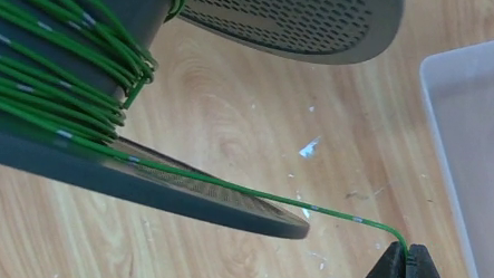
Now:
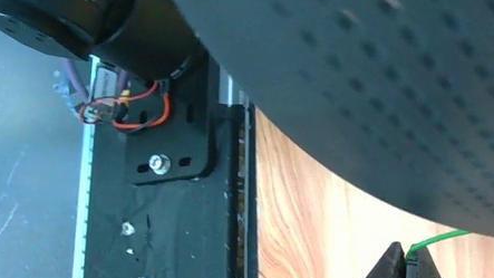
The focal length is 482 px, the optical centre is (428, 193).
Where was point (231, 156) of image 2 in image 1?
out of view
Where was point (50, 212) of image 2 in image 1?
out of view
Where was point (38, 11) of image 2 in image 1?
out of view
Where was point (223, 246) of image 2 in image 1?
out of view
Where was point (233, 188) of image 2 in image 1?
out of view
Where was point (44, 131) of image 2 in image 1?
out of view
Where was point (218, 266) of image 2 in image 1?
out of view
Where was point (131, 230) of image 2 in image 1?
out of view
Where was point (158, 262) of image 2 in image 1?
out of view
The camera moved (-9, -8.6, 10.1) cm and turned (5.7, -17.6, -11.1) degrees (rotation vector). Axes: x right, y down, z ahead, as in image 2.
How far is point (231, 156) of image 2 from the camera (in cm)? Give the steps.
Same point in image 1: out of view, so can't triangulate
Depth ~ 32.6 cm
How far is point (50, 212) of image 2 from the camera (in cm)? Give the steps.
Same point in image 1: out of view, so can't triangulate
Depth ~ 35.6 cm
